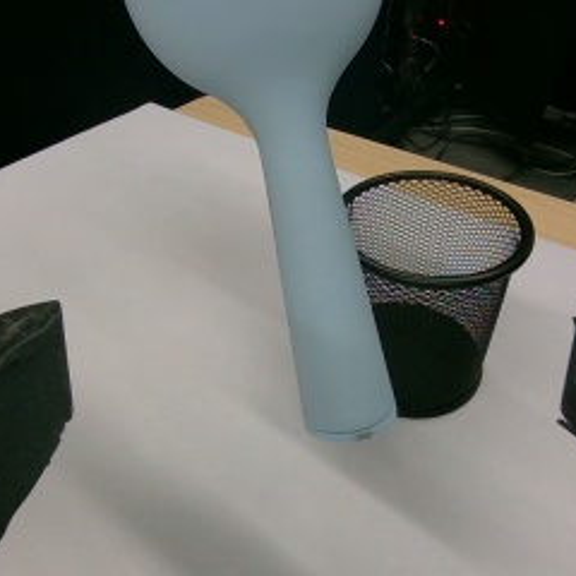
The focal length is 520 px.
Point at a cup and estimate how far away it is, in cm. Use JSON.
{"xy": [438, 289], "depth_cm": 21.1}
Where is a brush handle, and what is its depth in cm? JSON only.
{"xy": [318, 274], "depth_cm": 15.7}
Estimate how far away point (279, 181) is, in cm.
15.5
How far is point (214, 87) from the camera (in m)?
0.148
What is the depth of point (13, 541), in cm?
23.7
